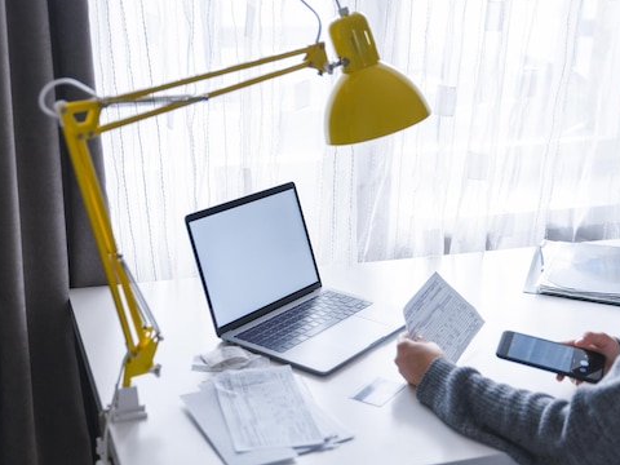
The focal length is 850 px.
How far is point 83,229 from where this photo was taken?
1690 millimetres

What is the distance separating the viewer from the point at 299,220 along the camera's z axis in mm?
1633

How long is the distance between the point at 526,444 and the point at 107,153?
101 cm

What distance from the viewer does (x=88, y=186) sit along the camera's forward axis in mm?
1105

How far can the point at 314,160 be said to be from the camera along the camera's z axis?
1875 mm

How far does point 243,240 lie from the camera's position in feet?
4.95

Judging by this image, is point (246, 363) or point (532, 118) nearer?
point (246, 363)

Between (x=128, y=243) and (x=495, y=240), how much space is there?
89 cm

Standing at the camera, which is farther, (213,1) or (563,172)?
(563,172)

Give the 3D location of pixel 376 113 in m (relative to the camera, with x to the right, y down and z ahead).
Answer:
(0.10, -0.18, 1.27)

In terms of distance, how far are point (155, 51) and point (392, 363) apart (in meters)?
0.78

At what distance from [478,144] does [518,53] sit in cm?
22

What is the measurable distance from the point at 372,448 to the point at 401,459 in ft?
0.14

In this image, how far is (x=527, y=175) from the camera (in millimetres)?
2073

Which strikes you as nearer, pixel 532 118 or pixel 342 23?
pixel 342 23

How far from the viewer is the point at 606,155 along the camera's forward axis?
213 centimetres

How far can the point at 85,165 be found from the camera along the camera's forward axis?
1.10 metres

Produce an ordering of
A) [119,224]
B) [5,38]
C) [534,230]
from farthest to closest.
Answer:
[534,230] → [119,224] → [5,38]

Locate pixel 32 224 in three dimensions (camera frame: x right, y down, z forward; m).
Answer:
(-0.53, -0.02, 1.62)

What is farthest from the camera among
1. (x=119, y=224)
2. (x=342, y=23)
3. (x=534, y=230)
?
(x=534, y=230)

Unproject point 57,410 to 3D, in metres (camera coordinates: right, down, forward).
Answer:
(-0.52, 0.37, 1.74)

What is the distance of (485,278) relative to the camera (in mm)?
1798

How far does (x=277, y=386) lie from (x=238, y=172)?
2.10ft
